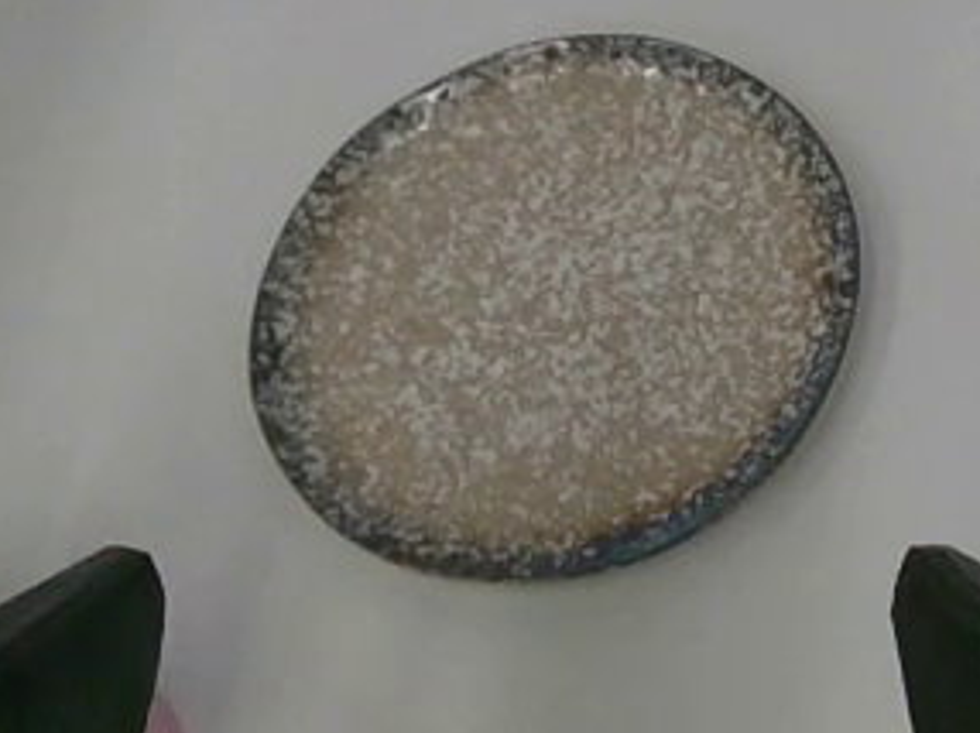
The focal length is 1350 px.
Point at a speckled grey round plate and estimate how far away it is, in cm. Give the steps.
Position in the image: (553, 309)
Edges: (337, 529), (773, 93)
Apparent size = sqrt((773 - 337)^2 + (529 - 93)^2) = 617 px
Physical size: about 27.4 cm
Distance = focal length * physical size / apparent size = 1350 * 27.4 / 617 = 60.0 cm
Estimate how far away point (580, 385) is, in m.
0.578
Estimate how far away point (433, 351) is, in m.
0.605
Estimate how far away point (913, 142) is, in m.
0.599
